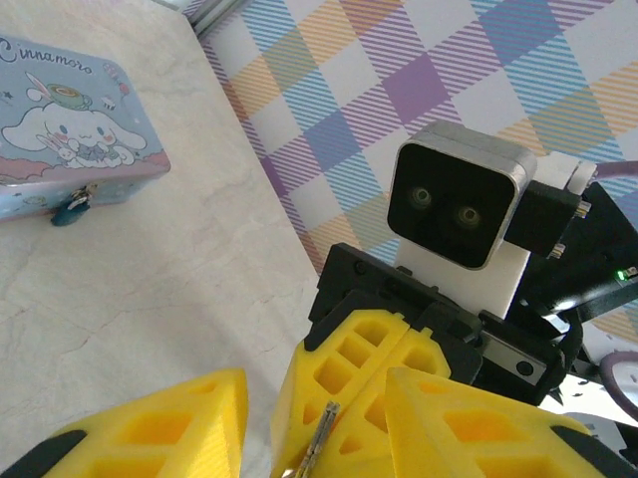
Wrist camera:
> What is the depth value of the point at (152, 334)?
Roughly 39.4 centimeters.
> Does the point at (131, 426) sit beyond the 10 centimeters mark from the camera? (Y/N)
N
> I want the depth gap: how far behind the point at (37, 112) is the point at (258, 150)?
I'd say 50.8 centimeters.
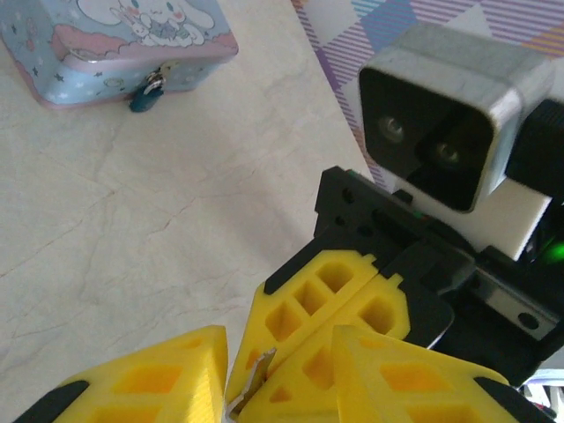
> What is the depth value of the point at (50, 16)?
Roughly 21.3 centimeters.
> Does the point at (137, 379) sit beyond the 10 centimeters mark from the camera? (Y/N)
N
